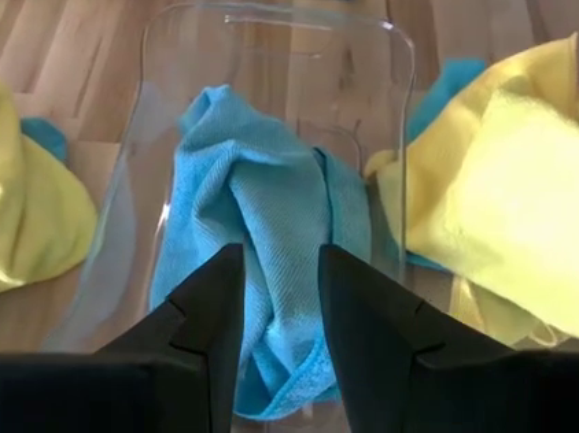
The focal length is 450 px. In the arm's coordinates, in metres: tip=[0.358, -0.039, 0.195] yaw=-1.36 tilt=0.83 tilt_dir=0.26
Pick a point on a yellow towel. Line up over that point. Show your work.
Yellow towel: pixel (546, 165)
Going straight down, the gripper lands at: (279, 352)
Offset right in the picture ~ 0.128 m
Offset up in the picture ~ 0.074 m
Picture right, in the arm's axes = (cos(yaw), sin(yaw)) = (cos(-1.36), sin(-1.36)) = (0.209, -0.978)
Picture up, in the arm's axes = (-sin(yaw), cos(yaw)) = (0.978, 0.209)
Move = offset right * picture right + offset up * picture up = 0.128 * (0.209, -0.978) + 0.074 * (0.978, 0.209) = (0.099, -0.110) m
New position = tip + move = (0.358, -0.039) + (0.099, -0.110) = (0.457, -0.149) m
Length of the move = sqrt(0.099**2 + (-0.110)**2) = 0.148 m
Lined up before moving (within 0.02 m)? 0.148 >= 0.02, so no
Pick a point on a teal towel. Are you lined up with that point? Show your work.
Teal towel: pixel (268, 195)
Going straight down, the gripper lands at: (279, 352)
Offset right in the picture ~ -0.004 m
Offset up in the picture ~ 0.091 m
Picture right, in the arm's axes = (cos(yaw), sin(yaw)) = (cos(-1.36), sin(-1.36)) = (0.209, -0.978)
Picture up, in the arm's axes = (-sin(yaw), cos(yaw)) = (0.978, 0.209)
Move = offset right * picture right + offset up * picture up = -0.004 * (0.209, -0.978) + 0.091 * (0.978, 0.209) = (0.088, 0.023) m
New position = tip + move = (0.358, -0.039) + (0.088, 0.023) = (0.446, -0.016) m
Length of the move = sqrt(0.088**2 + 0.023**2) = 0.091 m
Lined up (within 0.02 m)? 0.091 >= 0.02, so no
